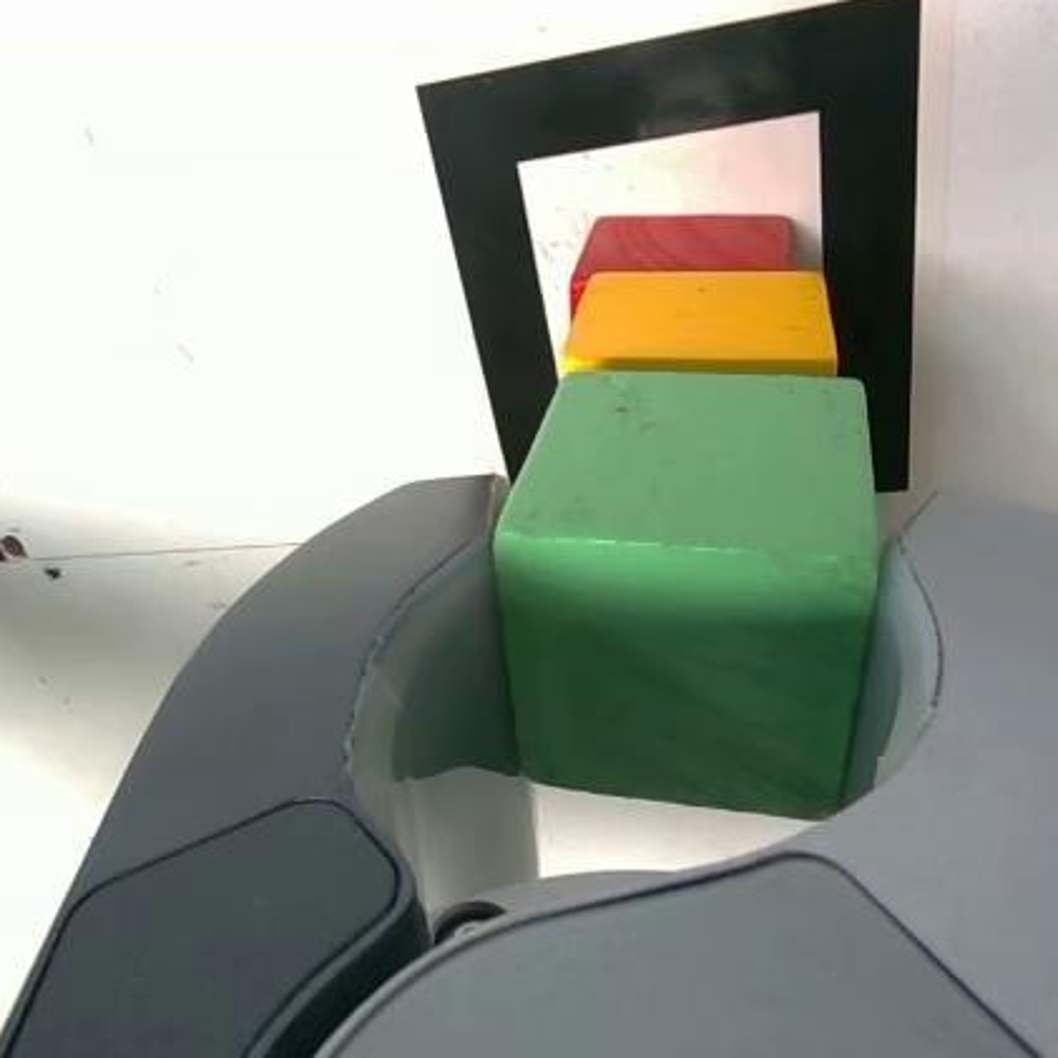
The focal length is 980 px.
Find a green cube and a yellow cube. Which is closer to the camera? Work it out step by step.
Green cube: at (684, 549), depth ≈ 9.7 cm
Yellow cube: at (697, 322), depth ≈ 14.4 cm
Depths: 9.7 < 14.4
Answer: green cube
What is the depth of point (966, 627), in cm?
8.0
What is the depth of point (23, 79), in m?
0.22
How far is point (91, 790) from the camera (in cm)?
37.6
